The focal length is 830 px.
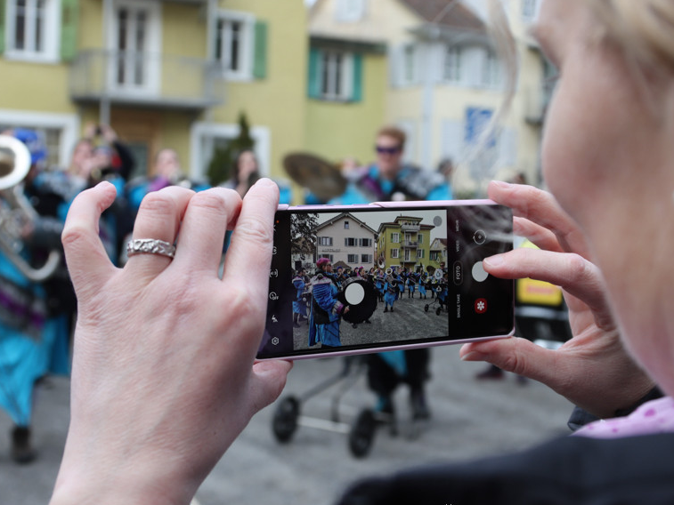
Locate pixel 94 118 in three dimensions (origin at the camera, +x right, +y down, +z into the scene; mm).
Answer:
(-5301, -2935, 18142)

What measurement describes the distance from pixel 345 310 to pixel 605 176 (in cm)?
56

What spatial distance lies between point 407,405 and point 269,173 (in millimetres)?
14467

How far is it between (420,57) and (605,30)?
22.4 m

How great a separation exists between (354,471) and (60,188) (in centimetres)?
296

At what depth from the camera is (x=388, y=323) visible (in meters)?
1.14

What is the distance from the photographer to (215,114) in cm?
1965

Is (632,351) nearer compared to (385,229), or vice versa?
(632,351)

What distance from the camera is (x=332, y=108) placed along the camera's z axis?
22.3 metres

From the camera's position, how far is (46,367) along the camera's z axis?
217 inches

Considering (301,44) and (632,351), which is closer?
(632,351)

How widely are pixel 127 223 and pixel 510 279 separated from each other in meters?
6.09

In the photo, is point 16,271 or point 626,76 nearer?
point 626,76

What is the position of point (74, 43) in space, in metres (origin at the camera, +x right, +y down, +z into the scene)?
(-5.59, -4.46, 17.59)

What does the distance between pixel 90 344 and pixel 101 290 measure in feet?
0.18

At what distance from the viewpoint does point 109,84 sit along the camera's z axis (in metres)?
17.9

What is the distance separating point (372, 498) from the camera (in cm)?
54

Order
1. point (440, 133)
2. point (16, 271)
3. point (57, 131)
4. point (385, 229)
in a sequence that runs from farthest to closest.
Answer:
point (440, 133)
point (57, 131)
point (16, 271)
point (385, 229)

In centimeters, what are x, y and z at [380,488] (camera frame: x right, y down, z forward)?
(3, 15, 54)

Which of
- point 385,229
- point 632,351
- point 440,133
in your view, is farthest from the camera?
point 440,133

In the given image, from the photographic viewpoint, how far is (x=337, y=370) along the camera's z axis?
7.87 m

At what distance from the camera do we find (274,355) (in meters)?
1.03

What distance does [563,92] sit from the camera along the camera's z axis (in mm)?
645
